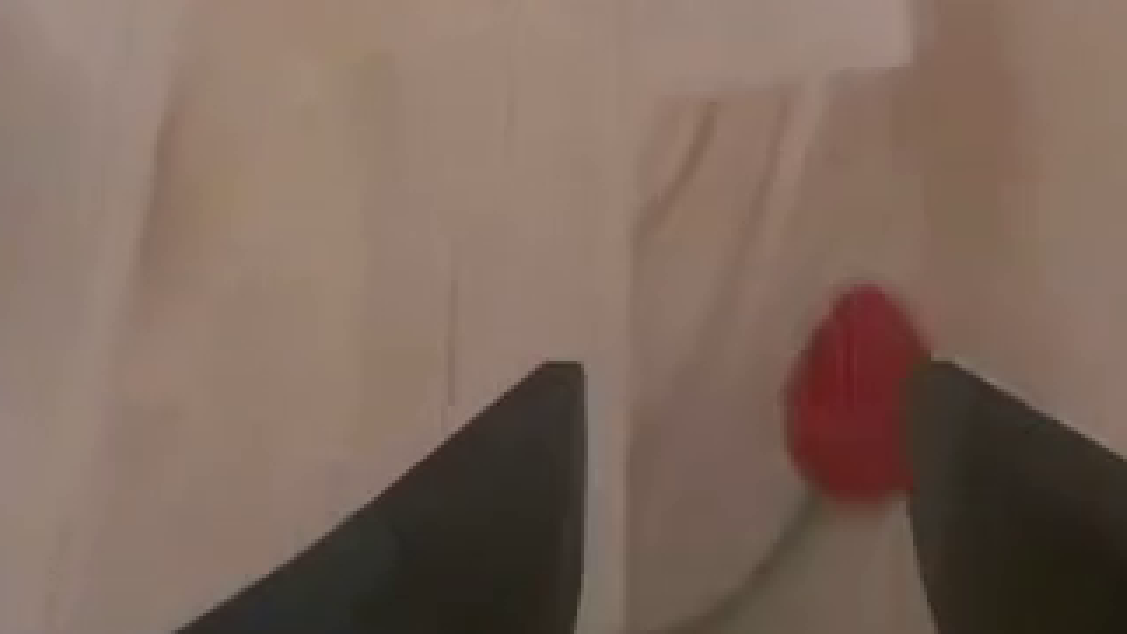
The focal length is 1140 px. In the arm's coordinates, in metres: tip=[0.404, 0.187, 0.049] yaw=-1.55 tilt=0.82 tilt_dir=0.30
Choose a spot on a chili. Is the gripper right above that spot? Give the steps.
Chili: at (855, 401)
Going straight down, the gripper lands at: (844, 492)
Gap right in the image ≈ 0.003 m
Gap up in the image ≈ 0.011 m
Image right, in the arm's axes = (cos(yaw), sin(yaw)) = (cos(-1.55), sin(-1.55)) = (0.021, -1.000)
Image up, in the arm's axes = (-sin(yaw), cos(yaw)) = (1.000, 0.021)
Move = gap right * image right + gap up * image up = 0.003 * (0.021, -1.000) + 0.011 * (1.000, 0.021) = (0.011, -0.003) m
New position = tip + move = (0.404, 0.187) + (0.011, -0.003) = (0.415, 0.184) m
Distance to move = sqrt(0.011^2 + (-0.003)^2) = 0.011 m
Lined up (within 0.02 m)? 0.011 < 0.02, so yes
